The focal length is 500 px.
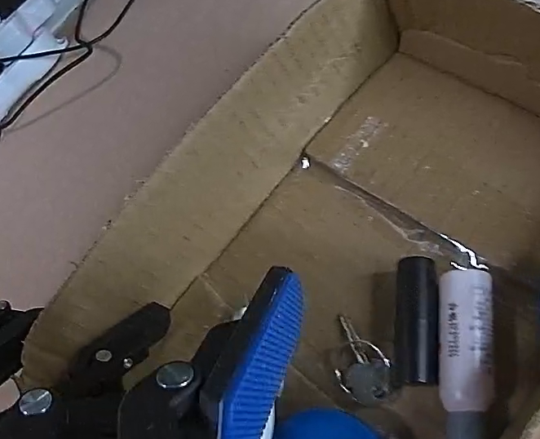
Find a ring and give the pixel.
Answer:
[365,368]

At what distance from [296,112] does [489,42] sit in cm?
10.0

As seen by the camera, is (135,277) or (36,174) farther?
(36,174)

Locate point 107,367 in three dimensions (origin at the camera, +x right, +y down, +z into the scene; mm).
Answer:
(-70, 61, 197)

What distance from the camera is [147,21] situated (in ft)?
1.27

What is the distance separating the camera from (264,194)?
0.839ft

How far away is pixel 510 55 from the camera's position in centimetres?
20.2

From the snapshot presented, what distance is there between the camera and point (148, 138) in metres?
0.32

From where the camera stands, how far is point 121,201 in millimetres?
308

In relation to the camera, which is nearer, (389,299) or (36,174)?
(389,299)

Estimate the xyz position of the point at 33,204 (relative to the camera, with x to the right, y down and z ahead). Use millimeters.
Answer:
(-179, -5, 347)

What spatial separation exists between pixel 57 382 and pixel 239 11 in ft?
0.89

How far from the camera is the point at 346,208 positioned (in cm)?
23.6

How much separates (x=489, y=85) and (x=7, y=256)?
1.113 ft

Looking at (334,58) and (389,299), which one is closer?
(389,299)

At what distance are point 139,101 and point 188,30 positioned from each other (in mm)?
66

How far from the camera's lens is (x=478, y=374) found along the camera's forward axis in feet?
0.54

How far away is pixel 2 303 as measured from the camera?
0.23 m
